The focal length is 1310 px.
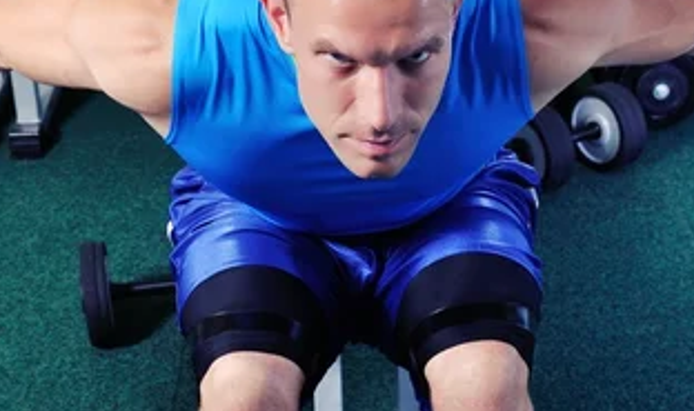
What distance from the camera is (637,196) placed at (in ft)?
8.93

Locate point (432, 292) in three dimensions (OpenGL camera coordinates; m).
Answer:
(0.10, -0.10, -1.47)

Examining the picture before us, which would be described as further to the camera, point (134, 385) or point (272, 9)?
point (134, 385)

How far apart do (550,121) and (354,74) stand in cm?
144

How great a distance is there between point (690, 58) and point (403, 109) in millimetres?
1824

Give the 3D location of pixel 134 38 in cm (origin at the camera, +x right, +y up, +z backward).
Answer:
(-23, 18, -145)

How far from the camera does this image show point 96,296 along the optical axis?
2.17 meters

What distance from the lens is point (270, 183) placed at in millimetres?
1489

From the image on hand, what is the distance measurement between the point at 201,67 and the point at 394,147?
0.26 meters

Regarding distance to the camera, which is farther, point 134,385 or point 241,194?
point 134,385

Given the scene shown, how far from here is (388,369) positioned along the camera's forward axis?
218 centimetres

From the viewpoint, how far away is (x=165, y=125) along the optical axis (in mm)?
1523

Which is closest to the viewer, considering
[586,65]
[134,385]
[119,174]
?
[586,65]

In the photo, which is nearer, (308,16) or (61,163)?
(308,16)

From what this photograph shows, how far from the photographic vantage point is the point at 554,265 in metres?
2.47

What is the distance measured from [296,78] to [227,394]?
0.34m

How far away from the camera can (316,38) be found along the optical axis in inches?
49.1

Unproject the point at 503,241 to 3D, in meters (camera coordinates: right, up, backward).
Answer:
(0.18, -0.04, -1.53)

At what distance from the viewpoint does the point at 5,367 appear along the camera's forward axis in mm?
2201

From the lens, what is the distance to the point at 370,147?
1.31 metres

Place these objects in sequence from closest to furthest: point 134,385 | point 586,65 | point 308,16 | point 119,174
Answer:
point 308,16 < point 586,65 < point 134,385 < point 119,174

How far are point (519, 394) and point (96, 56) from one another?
23.3 inches

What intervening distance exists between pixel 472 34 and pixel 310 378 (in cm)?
42
